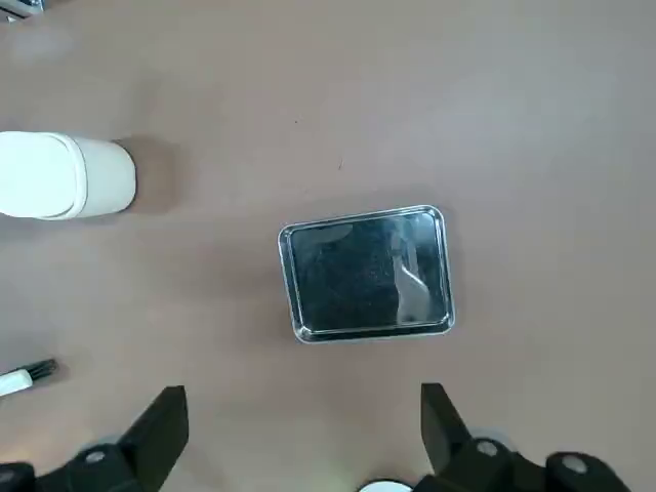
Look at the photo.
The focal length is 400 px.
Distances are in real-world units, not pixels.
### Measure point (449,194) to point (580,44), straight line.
Approximately 26.0 centimeters

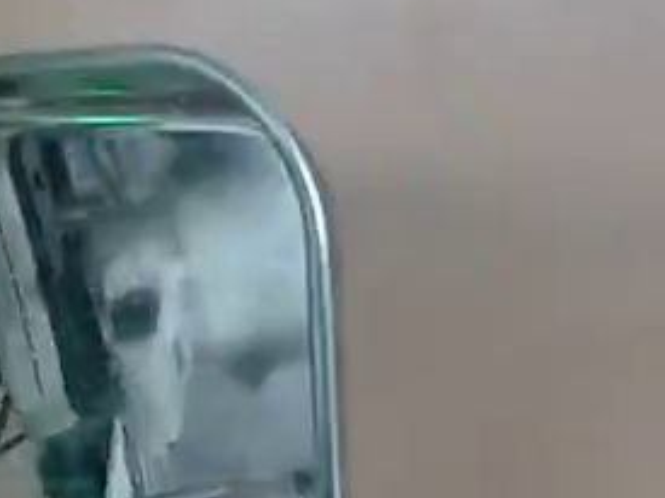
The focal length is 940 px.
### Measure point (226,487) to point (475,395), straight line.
Approximately 38.0 centimeters

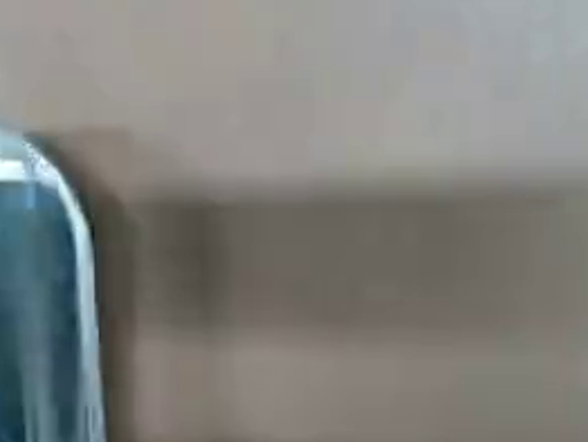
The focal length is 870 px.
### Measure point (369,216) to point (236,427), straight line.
Approximately 5.4 centimeters

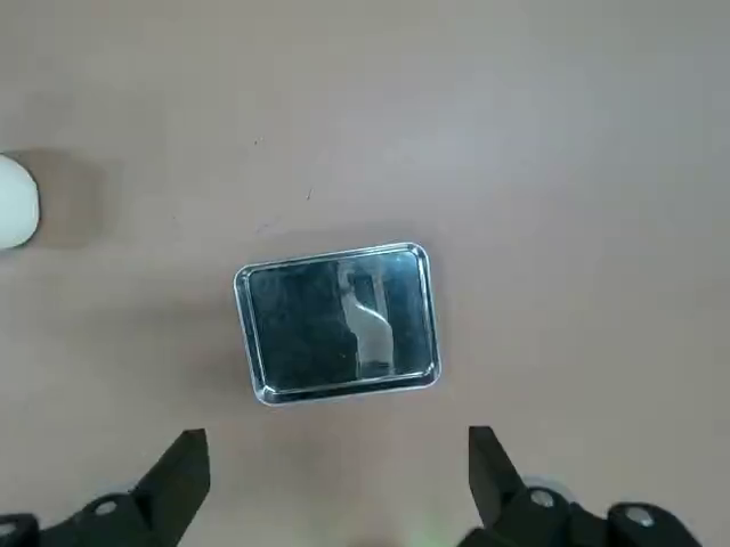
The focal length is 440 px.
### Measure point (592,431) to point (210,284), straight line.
Approximately 58.8 centimeters

